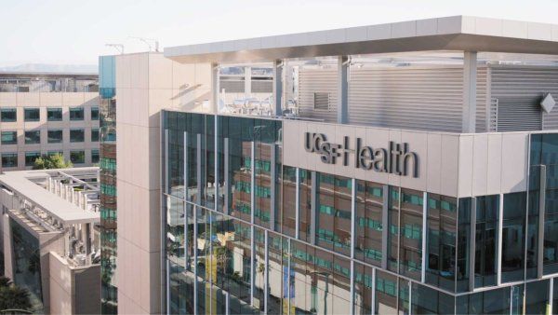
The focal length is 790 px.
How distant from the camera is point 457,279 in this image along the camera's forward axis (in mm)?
19953

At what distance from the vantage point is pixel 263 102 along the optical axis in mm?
35844

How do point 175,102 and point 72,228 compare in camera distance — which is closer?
point 175,102

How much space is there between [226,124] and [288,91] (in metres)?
2.84

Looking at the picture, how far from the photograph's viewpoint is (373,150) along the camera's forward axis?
72.6 feet

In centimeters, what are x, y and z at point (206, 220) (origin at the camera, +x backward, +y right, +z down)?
(-3152, -287, 250)

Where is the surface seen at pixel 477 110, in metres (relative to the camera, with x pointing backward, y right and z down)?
(-23.44, 5.88, -1.39)

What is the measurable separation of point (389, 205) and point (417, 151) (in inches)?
75.2

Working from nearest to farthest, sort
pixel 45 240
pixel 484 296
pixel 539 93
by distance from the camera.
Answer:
pixel 484 296
pixel 539 93
pixel 45 240

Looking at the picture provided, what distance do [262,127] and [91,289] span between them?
2301 centimetres

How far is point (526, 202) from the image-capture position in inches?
818

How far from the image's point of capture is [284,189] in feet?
86.2

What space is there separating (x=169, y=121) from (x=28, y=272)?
972 inches

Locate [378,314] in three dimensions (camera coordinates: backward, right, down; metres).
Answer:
(-22.53, 2.84, 4.46)

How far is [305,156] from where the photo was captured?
25.0 metres

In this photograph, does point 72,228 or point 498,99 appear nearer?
point 498,99

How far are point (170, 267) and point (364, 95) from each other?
42.3 ft

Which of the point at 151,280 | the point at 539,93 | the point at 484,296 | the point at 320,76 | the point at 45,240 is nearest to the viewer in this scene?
the point at 484,296

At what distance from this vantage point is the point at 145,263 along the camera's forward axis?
35375 millimetres

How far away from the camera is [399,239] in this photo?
70.6 ft

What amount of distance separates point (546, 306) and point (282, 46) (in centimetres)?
1102

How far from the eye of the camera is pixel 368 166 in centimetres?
2227

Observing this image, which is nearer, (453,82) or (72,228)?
(453,82)
